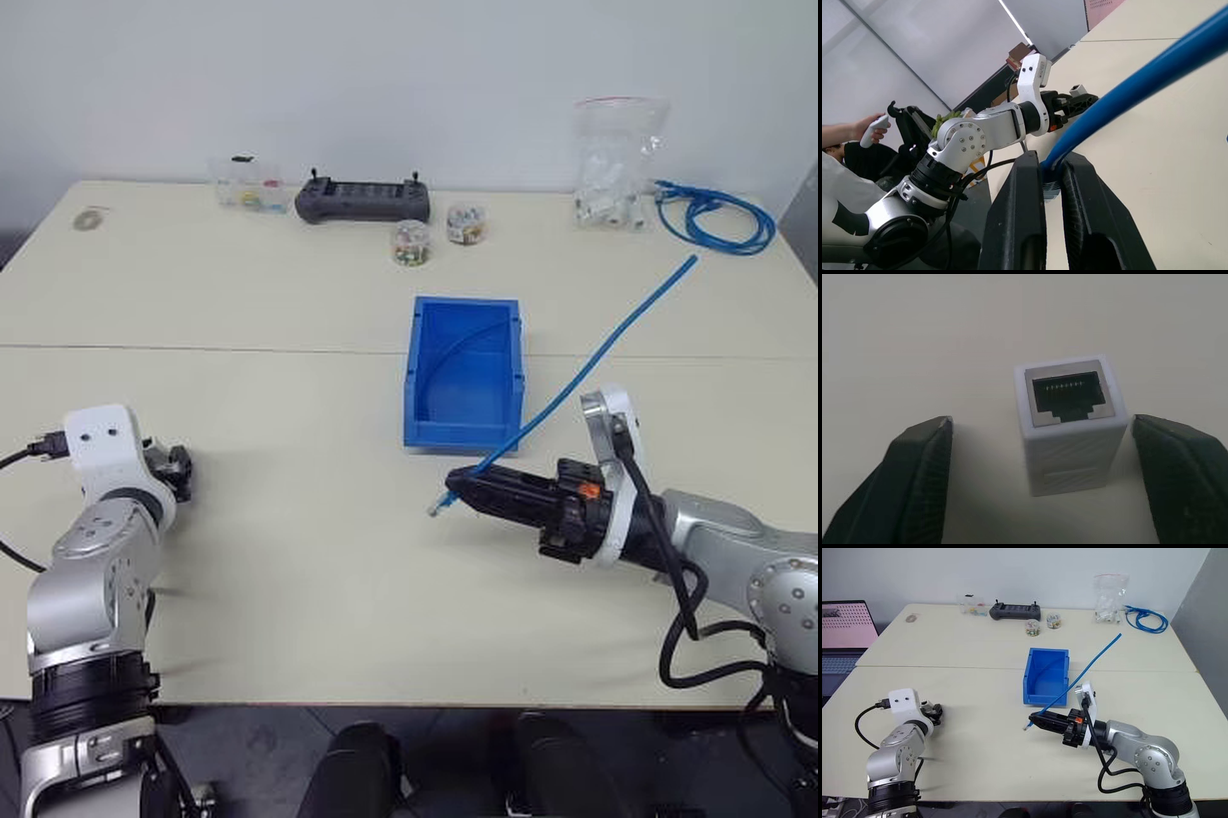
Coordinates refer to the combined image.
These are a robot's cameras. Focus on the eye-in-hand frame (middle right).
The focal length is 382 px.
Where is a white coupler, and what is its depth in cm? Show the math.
Position in the image: (1071, 435)
Opposite edges: (1021, 432), (1128, 416)
Apparent size = sqrt((1128 - 1021)^2 + (432 - 416)^2) = 108 px
Physical size: about 2.2 cm
Distance = focal length * physical size / apparent size = 382 * 2.2 / 108 = 7.8 cm
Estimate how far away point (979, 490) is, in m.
0.099
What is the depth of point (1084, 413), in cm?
8.2
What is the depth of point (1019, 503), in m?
0.097
